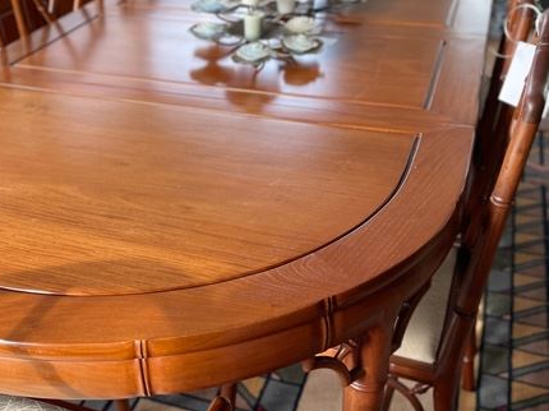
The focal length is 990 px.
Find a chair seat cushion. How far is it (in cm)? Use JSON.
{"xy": [429, 317], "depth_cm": 204.0}
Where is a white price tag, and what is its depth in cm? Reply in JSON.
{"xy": [518, 74], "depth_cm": 197.3}
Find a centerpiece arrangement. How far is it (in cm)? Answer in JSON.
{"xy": [282, 5], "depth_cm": 271.8}
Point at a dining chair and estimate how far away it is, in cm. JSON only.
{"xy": [443, 300], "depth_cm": 208.9}
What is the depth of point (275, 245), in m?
1.72
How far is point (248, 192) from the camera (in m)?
1.87
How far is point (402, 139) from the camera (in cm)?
203.4
